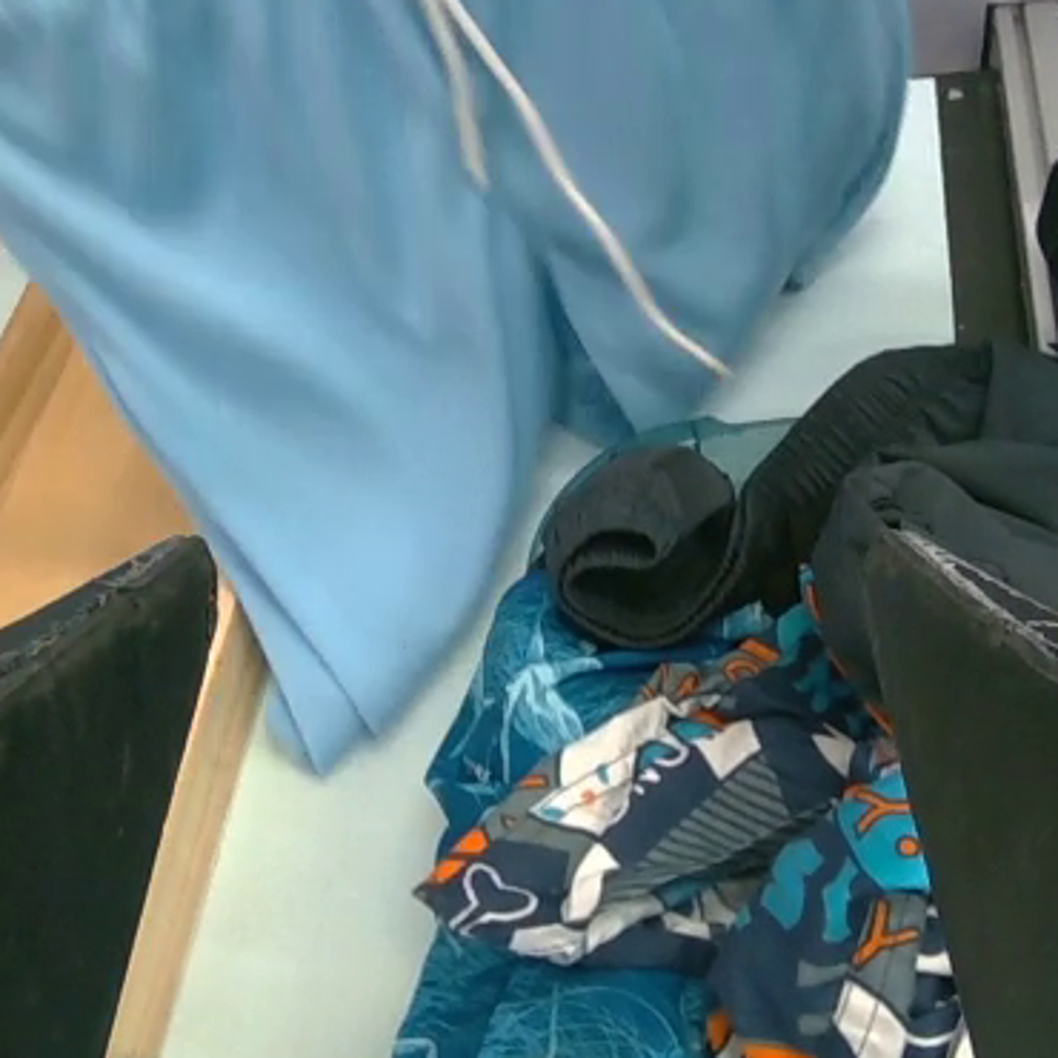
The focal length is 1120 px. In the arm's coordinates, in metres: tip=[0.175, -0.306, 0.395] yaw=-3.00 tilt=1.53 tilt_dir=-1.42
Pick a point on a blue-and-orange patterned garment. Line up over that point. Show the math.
Blue-and-orange patterned garment: pixel (684, 879)
Going straight down, the gripper lands at: (742, 947)
Gap right in the picture ≈ -0.021 m
Gap up in the picture ≈ 0.029 m
Picture right, in the arm's axes = (cos(yaw), sin(yaw)) = (cos(-3.00), sin(-3.00)) = (-0.990, -0.141)
Picture up, in the arm's axes = (-sin(yaw), cos(yaw)) = (0.141, -0.990)
Move = gap right · picture right + gap up · picture up = -0.021 · (-0.990, -0.141) + 0.029 · (0.141, -0.990) = (0.025, -0.026) m
Target = tip + move = (0.175, -0.306) + (0.025, -0.026) = (0.200, -0.332) m
Distance to move = √(0.025² + (-0.026)²) = 0.036 m
Lined up before the move (within 0.02 m)? 0.036 ≥ 0.02, so no
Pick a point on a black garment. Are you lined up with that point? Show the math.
Black garment: pixel (913, 507)
Going straight down, the gripper lands at: (742, 947)
Gap right in the picture ≈ 0.074 m
Gap up in the picture ≈ 0.128 m
Picture right, in the arm's axes = (cos(yaw), sin(yaw)) = (cos(-3.00), sin(-3.00)) = (-0.990, -0.141)
Picture up, in the arm's axes = (-sin(yaw), cos(yaw)) = (0.141, -0.990)
Move = gap right · picture right + gap up · picture up = 0.074 · (-0.990, -0.141) + 0.128 · (0.141, -0.990) = (-0.055, -0.137) m
Target = tip + move = (0.175, -0.306) + (-0.055, -0.137) = (0.120, -0.443) m
Distance to move = √((-0.055)² + (-0.137)²) = 0.148 m
Lined up (within 0.02 m)? 0.148 ≥ 0.02, so no
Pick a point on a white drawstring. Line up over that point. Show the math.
White drawstring: pixel (507, 90)
Going straight down, the gripper lands at: (742, 947)
Gap right in the picture ≈ -0.059 m
Gap up in the picture ≈ 0.345 m
Picture right, in the arm's axes = (cos(yaw), sin(yaw)) = (cos(-3.00), sin(-3.00)) = (-0.990, -0.141)
Picture up, in the arm's axes = (-sin(yaw), cos(yaw)) = (0.141, -0.990)
Move = gap right · picture right + gap up · picture up = -0.059 · (-0.990, -0.141) + 0.345 · (0.141, -0.990) = (0.107, -0.333) m
Target = tip + move = (0.175, -0.306) + (0.107, -0.333) = (0.282, -0.639) m
Distance to move = √(0.107² + (-0.333)²) = 0.350 m
Lined up before the move (within 0.02 m)? 0.350 ≥ 0.02, so no
